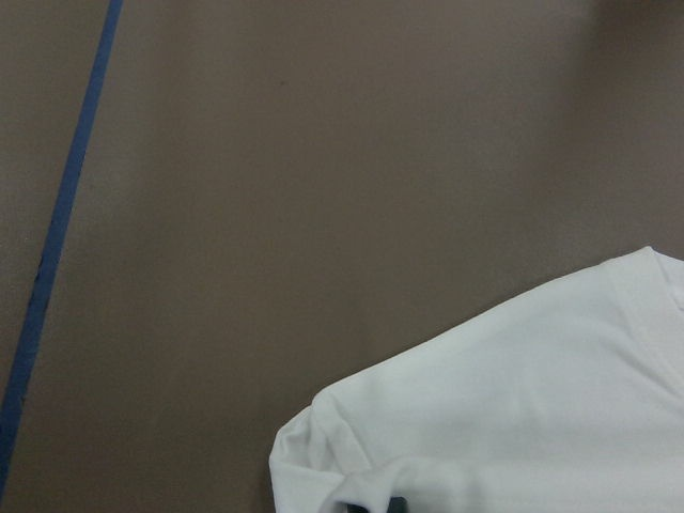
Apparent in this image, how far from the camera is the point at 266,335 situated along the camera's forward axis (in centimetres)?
24.0

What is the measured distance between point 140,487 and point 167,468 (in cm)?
1.3

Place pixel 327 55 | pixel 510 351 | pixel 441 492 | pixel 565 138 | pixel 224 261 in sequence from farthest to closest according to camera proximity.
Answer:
pixel 327 55 > pixel 565 138 > pixel 224 261 > pixel 510 351 > pixel 441 492

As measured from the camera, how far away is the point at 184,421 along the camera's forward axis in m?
0.222

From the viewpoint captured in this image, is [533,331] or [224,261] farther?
[224,261]

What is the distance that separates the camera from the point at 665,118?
0.978ft

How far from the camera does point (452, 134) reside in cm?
29.5

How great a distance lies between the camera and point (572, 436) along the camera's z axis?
0.709 ft

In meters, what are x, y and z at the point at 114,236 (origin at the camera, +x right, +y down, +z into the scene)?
(-0.122, -0.012, 0.266)

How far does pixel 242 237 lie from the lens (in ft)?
0.867

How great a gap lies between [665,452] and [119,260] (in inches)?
10.72

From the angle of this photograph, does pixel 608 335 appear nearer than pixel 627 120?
Yes

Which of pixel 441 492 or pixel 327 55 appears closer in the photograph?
pixel 441 492

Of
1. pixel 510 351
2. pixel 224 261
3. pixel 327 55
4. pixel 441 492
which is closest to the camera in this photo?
pixel 441 492

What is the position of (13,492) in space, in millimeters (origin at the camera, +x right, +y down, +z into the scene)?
(-140, 99, 210)

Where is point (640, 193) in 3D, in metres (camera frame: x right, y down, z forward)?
(0.164, -0.036, 0.273)

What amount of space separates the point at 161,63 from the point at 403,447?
0.276 m

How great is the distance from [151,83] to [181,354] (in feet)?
0.597

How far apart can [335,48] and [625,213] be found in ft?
0.671

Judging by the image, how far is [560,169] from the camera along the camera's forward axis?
0.281 m

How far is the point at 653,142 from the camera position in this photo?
0.290 metres

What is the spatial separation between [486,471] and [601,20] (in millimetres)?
306

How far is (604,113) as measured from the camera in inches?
11.83
